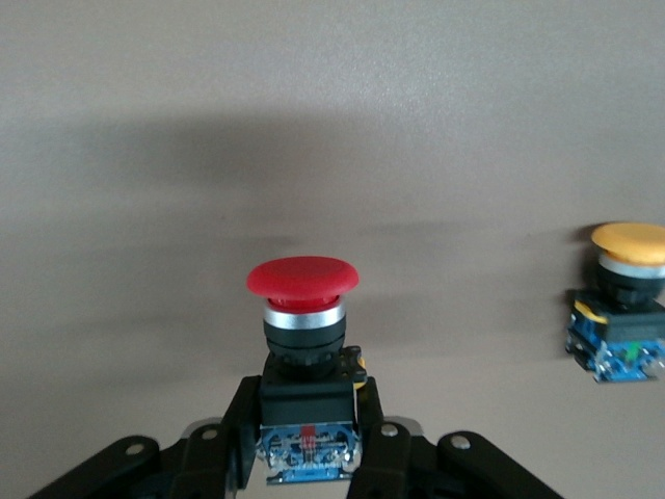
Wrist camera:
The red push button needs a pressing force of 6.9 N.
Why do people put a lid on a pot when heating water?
A lid keeps the heat in, so the water boils sooner.
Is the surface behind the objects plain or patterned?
It is a plain grey surface with no printed pattern, just some soft shadows.
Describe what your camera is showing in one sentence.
A red mushroom-shaped push button with a clear blue base sits between black gripper fingers over a plain grey surface, with a similar yellow-orange button off to the right.
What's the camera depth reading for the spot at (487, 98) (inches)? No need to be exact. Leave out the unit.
7
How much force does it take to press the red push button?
Pressing the red push button takes 6.9 N of force.
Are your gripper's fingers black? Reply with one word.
Yes
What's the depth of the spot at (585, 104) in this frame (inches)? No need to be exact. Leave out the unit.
7
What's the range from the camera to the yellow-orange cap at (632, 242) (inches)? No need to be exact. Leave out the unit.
7
